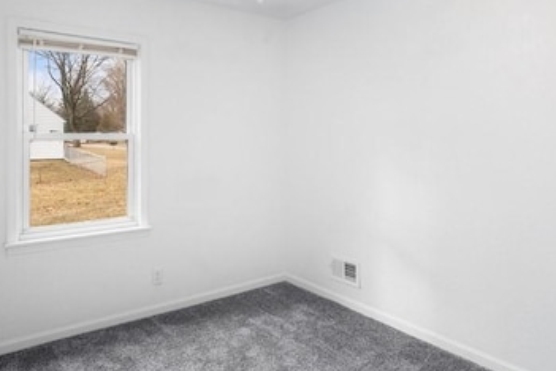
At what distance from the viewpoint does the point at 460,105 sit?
2.78 m

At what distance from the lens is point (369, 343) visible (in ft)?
9.83

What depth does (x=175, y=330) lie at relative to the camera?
119 inches

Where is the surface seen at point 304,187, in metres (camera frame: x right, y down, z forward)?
(0.22, 0.00, 3.86)

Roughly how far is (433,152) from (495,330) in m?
1.11

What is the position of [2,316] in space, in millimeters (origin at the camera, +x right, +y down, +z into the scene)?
(-1758, 826, 2567)

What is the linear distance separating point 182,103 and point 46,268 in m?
1.56

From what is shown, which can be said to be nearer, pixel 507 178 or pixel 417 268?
pixel 507 178

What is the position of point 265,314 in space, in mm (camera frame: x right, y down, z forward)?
(-121, 980, 3362)

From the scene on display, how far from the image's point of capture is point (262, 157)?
3.89m

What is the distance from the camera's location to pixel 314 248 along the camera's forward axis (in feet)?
12.5

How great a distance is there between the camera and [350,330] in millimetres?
3167

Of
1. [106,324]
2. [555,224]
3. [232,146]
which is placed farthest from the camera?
[232,146]

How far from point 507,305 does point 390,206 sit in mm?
907

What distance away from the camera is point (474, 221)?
2779mm

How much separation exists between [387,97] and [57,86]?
7.85 feet

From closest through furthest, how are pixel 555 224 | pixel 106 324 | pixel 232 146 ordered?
pixel 555 224 → pixel 106 324 → pixel 232 146

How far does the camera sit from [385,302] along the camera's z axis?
3.30 metres

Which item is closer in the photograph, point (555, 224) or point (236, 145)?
point (555, 224)

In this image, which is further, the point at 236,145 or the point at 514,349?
the point at 236,145

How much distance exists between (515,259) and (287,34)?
256 cm

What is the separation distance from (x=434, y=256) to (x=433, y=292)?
0.80 feet

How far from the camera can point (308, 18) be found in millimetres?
3668
